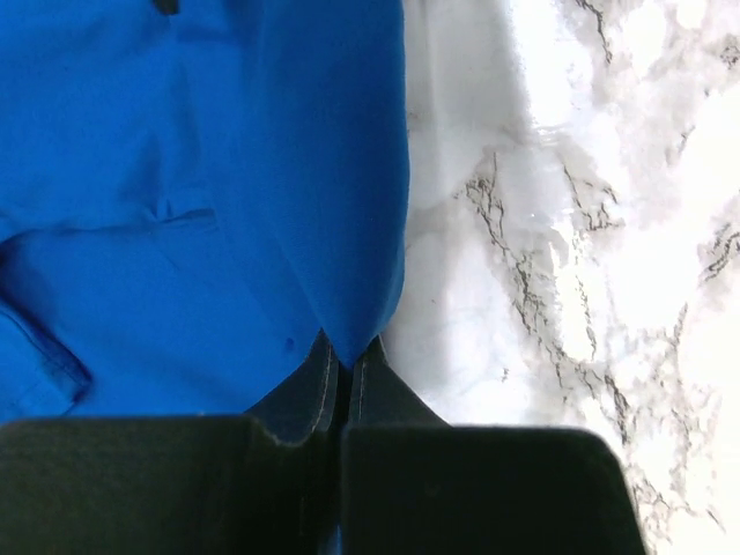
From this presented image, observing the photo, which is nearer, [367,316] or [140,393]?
[367,316]

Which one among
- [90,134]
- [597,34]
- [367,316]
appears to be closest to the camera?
[367,316]

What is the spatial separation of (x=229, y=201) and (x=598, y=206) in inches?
5.72

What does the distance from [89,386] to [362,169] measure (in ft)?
0.545

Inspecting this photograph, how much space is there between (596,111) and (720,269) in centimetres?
7.8

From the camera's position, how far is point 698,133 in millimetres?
167

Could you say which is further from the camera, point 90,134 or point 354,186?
point 90,134

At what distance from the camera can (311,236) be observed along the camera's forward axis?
0.134m

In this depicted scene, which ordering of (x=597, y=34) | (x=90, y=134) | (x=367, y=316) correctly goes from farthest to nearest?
1. (x=90, y=134)
2. (x=597, y=34)
3. (x=367, y=316)

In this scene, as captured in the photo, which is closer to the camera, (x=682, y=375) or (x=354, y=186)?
(x=354, y=186)

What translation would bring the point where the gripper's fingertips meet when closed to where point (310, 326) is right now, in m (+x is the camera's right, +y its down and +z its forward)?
(-0.018, -0.002, 0.026)

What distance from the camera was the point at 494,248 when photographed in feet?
0.600

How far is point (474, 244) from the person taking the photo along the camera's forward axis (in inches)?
7.24

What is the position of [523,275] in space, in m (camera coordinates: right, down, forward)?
(0.061, -0.003, 0.183)

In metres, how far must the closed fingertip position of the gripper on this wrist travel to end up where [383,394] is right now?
0.059

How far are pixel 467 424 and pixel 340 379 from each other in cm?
11.2

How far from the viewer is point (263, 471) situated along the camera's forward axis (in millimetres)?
44

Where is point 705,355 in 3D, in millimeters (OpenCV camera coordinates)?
(132, 29, 178)

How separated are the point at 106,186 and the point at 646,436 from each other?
0.814ft

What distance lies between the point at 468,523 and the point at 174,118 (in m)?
0.196

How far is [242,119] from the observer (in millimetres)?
170

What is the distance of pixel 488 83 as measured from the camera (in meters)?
0.175

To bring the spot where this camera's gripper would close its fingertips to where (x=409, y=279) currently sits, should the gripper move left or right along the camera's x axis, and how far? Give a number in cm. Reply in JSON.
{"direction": "right", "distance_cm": 2.2}

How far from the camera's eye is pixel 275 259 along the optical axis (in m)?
0.177

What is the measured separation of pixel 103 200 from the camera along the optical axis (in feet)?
0.625

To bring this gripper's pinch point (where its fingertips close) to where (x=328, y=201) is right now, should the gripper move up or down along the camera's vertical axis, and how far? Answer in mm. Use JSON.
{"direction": "up", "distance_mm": 43}

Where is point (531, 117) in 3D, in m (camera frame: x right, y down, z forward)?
(0.061, -0.064, 0.174)
